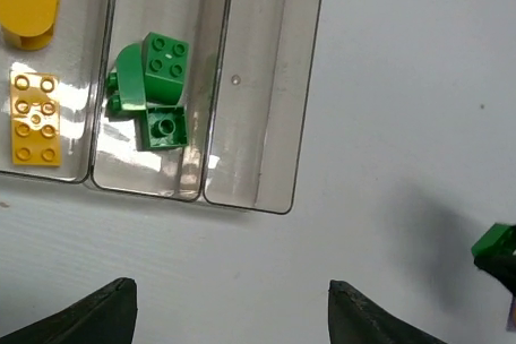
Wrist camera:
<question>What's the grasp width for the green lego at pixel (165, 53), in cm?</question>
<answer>I'd put it at 3.2 cm.</answer>
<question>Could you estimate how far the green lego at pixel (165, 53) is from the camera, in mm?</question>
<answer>342 mm or so.</answer>
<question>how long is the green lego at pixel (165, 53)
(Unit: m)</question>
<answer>Roughly 0.050 m at its longest.</answer>
